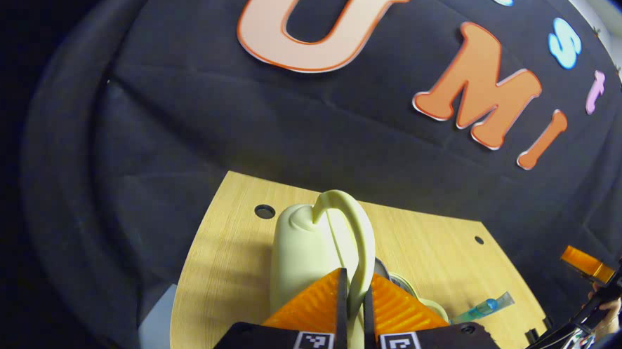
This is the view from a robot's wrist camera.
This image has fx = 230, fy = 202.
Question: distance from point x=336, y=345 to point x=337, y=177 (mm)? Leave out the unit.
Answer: 615

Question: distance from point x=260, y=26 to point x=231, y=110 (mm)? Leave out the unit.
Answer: 238

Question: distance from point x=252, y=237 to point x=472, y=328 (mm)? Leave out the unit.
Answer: 537

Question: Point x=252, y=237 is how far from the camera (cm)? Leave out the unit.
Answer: 53.2

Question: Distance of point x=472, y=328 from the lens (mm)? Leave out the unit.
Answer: 51

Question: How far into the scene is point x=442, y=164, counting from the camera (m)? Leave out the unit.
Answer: 0.608

